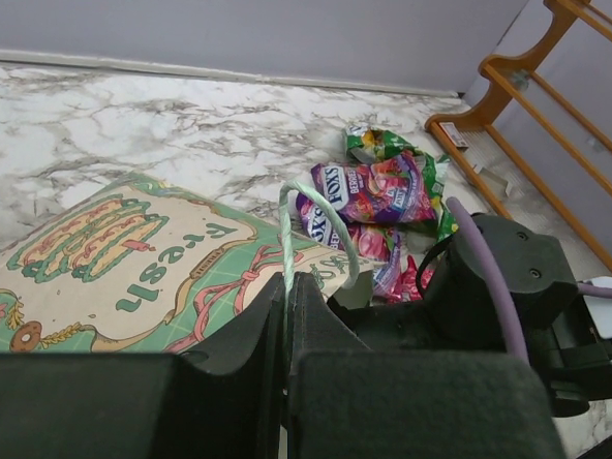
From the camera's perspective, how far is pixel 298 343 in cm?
8.1

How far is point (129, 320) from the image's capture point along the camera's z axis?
7.98 inches

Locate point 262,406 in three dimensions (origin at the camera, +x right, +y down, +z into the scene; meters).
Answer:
(-0.007, 0.027, 0.062)

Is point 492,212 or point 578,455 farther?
point 492,212

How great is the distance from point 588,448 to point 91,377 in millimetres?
622

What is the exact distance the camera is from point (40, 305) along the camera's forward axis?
0.221 metres

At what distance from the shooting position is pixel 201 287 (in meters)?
0.210

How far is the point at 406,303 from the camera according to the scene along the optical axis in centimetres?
27.9

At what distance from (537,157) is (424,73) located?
310mm

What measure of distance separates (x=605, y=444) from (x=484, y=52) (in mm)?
814

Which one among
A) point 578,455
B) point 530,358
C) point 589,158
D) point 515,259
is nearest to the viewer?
point 515,259

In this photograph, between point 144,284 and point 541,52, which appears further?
point 541,52

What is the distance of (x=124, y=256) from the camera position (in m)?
0.237

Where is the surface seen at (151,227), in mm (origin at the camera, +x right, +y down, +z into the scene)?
(-98, -1, 257)

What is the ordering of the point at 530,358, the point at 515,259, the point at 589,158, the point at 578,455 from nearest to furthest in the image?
1. the point at 515,259
2. the point at 530,358
3. the point at 578,455
4. the point at 589,158

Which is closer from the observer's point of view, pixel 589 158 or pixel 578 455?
pixel 578 455

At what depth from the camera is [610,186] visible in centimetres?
57.7

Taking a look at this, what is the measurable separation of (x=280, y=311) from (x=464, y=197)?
2.240ft

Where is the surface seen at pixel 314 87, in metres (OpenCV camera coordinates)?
(0.018, -0.280, 0.798)

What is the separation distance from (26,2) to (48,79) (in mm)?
100

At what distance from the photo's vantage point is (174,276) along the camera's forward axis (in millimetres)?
218

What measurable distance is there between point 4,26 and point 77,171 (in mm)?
268

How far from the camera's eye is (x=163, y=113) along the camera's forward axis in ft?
1.988
